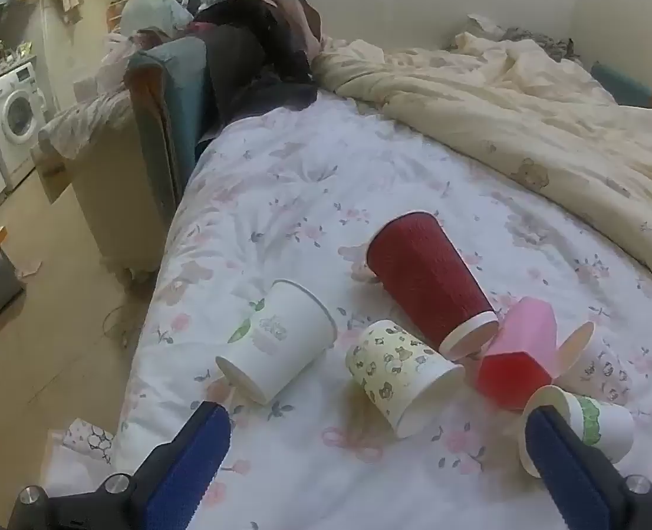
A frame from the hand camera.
**Question:** Less than 50 centimeters from the camera: is that where the surface at [508, 505] is? (Y/N)
**Answer:** Y

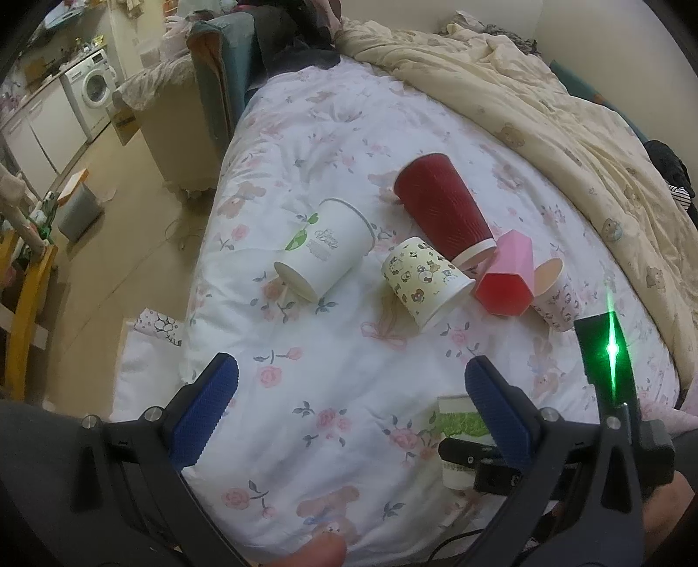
**Question:** Less than 10 centimeters from the camera: is that where the surface at [227, 275] is? (Y/N)
**Answer:** N

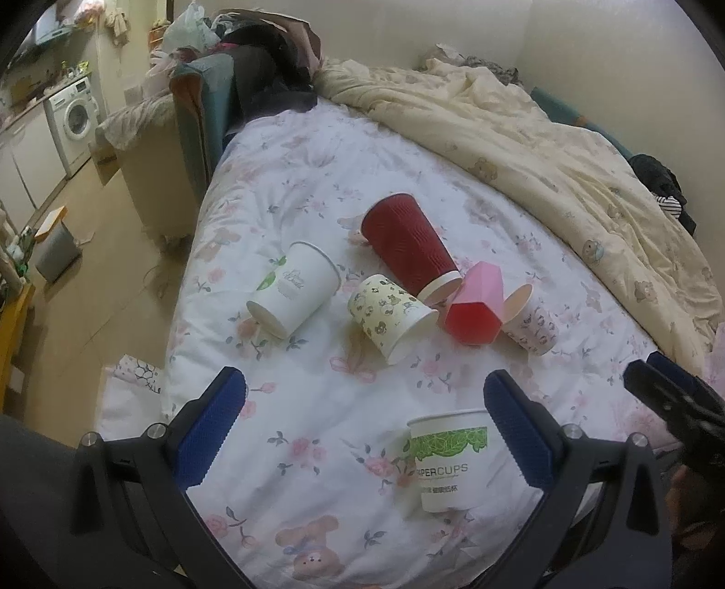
**Question:** Less than 20 centimeters from the camera: is that where the surface at [429, 215] is? (Y/N)
**Answer:** N

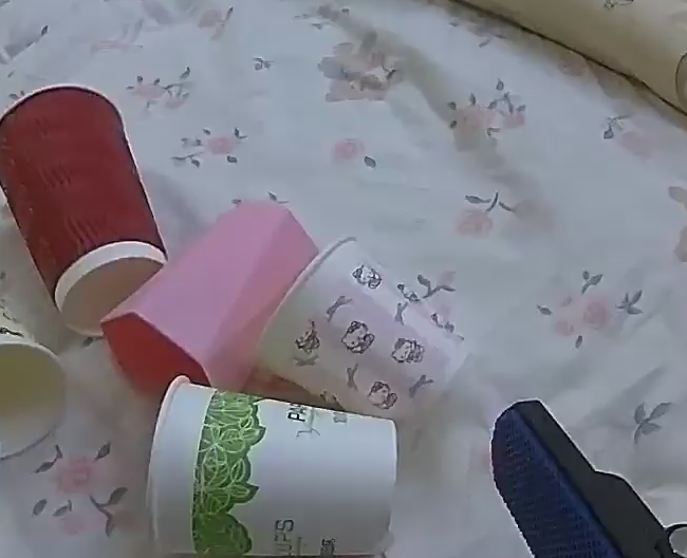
**Question:** Less than 30 centimeters from the camera: is that where the surface at [208, 88] is? (Y/N)
**Answer:** N

